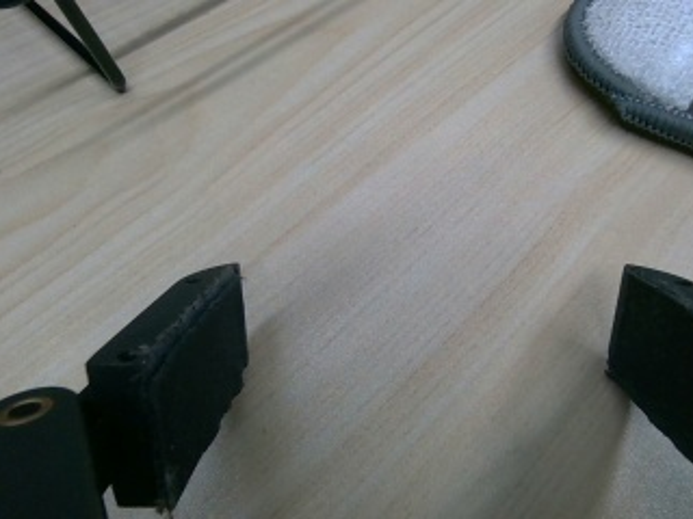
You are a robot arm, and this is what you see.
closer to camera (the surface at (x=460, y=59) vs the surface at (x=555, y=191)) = The surface at (x=555, y=191)
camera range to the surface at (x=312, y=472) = 95 mm
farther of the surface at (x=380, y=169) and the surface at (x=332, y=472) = The surface at (x=380, y=169)
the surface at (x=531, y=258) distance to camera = 113 mm
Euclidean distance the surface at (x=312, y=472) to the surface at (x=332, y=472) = 4 mm
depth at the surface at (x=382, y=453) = 96 mm
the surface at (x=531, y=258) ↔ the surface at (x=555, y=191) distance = 23 mm
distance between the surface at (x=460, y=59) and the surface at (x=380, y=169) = 52 mm
